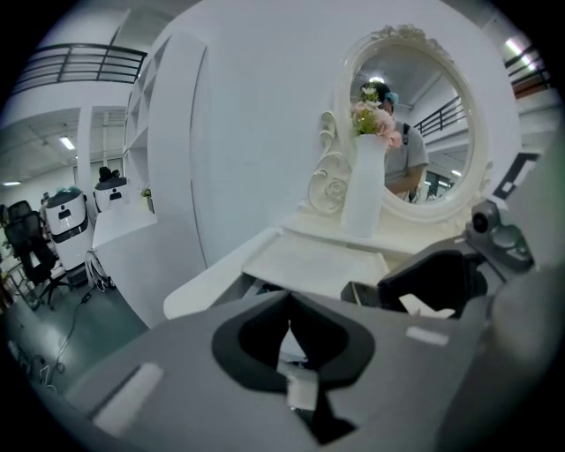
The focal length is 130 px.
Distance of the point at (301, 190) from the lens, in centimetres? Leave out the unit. 45.6
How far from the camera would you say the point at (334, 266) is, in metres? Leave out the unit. 0.221
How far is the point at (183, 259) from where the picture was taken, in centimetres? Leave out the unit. 73.4
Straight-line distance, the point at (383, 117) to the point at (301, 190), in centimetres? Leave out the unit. 31.9
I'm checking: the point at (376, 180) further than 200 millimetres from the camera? Yes
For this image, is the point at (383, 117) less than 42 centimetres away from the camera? Yes
